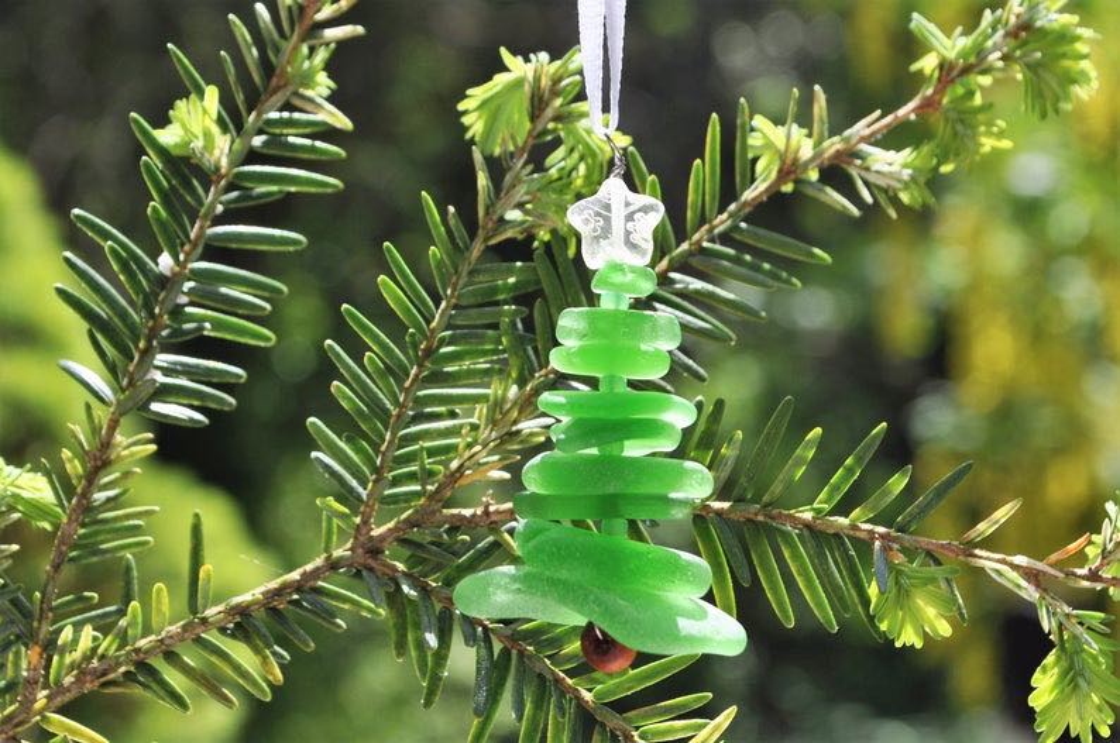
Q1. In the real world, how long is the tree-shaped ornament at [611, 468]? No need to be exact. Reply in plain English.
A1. 8 cm or so.

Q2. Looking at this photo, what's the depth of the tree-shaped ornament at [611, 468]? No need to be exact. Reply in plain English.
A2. About 32 cm from the camera.

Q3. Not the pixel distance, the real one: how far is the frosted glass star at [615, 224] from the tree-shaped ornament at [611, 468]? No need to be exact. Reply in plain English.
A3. approx 4 cm

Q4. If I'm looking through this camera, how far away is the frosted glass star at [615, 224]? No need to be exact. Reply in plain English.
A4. Roughly 34 cm from the viewpoint.

